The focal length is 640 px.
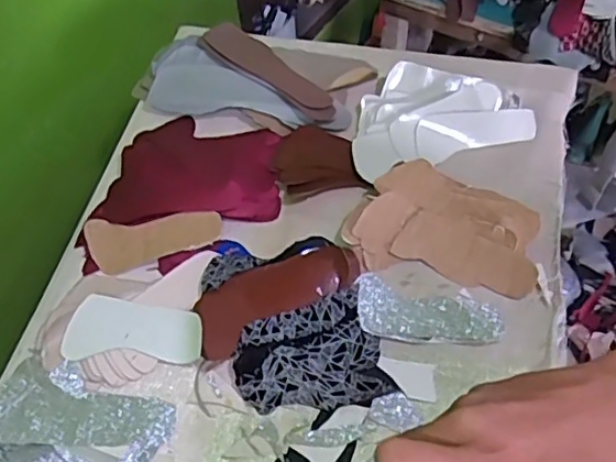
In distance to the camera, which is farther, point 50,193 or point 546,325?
point 50,193

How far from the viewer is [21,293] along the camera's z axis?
3.984 ft

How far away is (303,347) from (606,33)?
0.792 meters

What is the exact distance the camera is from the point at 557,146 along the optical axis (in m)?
0.873

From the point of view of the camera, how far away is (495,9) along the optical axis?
3.962 feet

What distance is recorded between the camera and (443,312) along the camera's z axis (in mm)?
722

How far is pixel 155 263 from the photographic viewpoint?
0.784m

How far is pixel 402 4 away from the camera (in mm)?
1240

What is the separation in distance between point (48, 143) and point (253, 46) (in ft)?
1.608

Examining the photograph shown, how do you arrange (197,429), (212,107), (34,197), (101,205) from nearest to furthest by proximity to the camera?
(197,429) < (101,205) < (212,107) < (34,197)

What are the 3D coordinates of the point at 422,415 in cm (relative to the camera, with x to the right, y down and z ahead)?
(12.2, 19.5, 67.2)

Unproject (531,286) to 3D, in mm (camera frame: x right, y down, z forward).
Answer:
(259, 64, 737)

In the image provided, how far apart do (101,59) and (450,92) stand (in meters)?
0.663

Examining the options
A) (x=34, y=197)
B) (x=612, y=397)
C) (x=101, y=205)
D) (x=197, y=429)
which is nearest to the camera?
(x=612, y=397)

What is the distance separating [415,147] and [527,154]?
0.511 ft

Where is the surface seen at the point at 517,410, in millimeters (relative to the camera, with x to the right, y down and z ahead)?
(97, 83, 295)

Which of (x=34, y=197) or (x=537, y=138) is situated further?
(x=34, y=197)

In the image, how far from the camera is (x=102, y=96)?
47.91 inches

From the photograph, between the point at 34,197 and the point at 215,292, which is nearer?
the point at 215,292

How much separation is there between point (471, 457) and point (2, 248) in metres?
1.113

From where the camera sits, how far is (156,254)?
0.787 m

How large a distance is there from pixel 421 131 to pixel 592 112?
2.727ft

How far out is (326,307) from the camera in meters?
0.717
